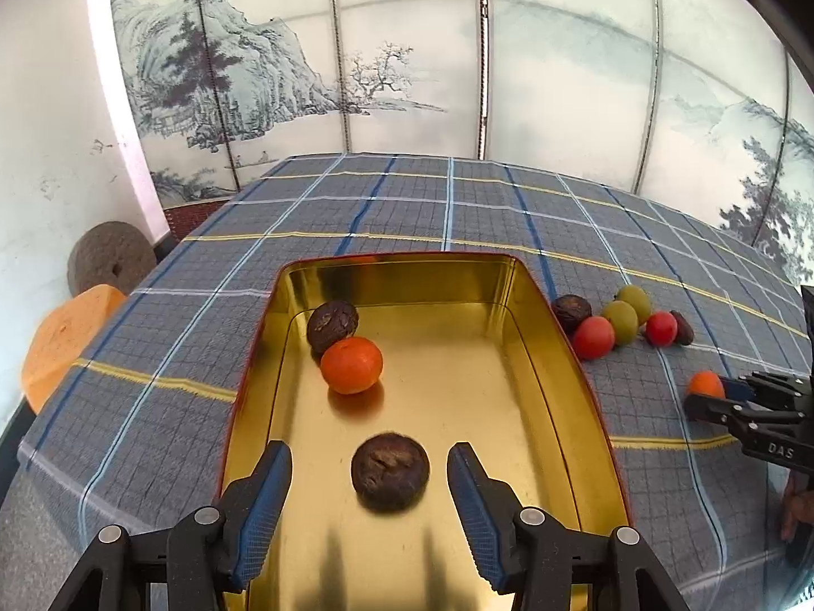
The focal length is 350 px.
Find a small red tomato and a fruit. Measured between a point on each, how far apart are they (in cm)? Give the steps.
Small red tomato: at (595, 336), depth ~ 20.7 cm
Fruit: at (352, 364), depth ~ 19.8 cm
Offset across the image ~ 17.2 cm
Depth offset = 20.7 - 19.8 = 0.9 cm
Straight-line distance = sqrt(offset across the image**2 + depth offset**2) = sqrt(17.2**2 + 0.9**2) = 17.2 cm
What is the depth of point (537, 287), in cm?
20.4
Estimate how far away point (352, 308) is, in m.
0.234
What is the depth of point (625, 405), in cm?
19.5
